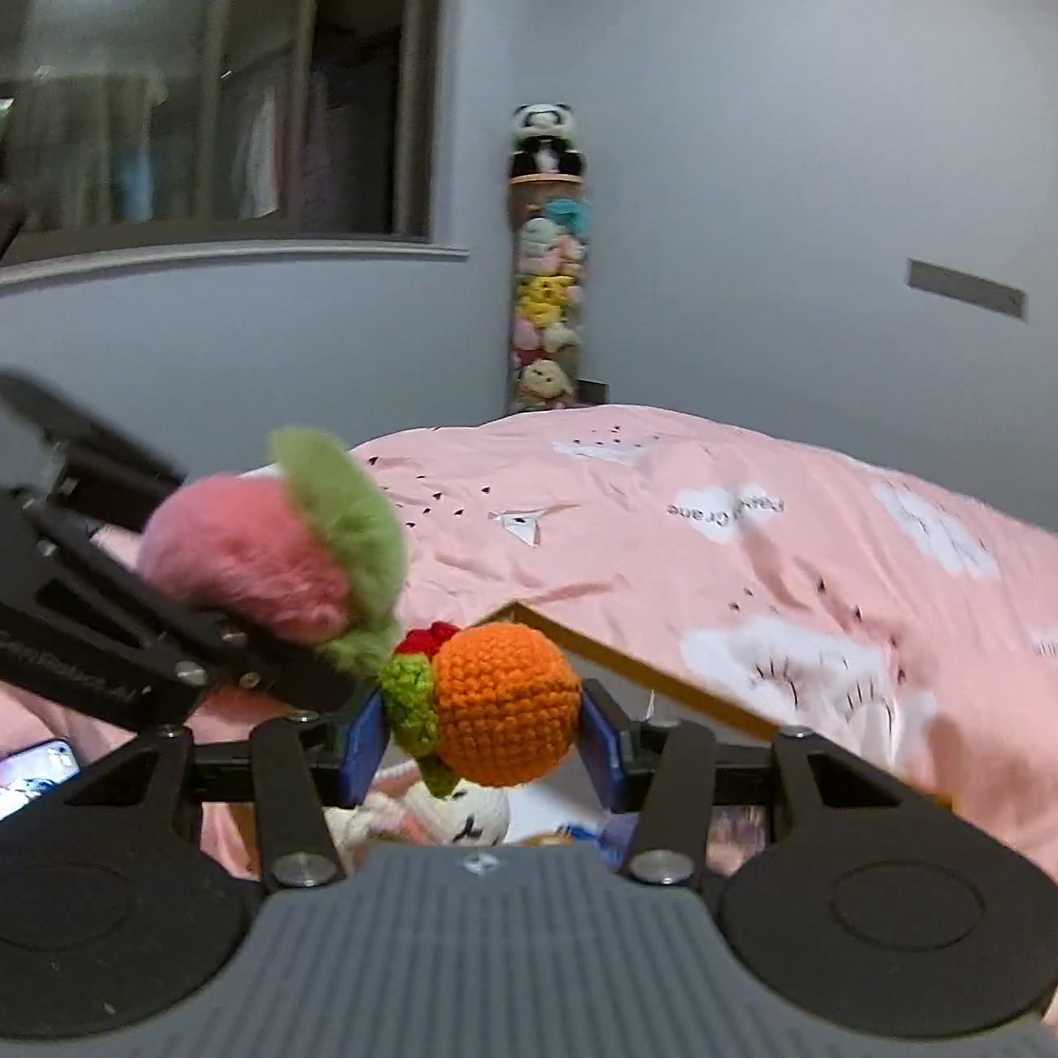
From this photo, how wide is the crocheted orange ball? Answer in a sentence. The real width of the crocheted orange ball is roughly 3.1 cm.
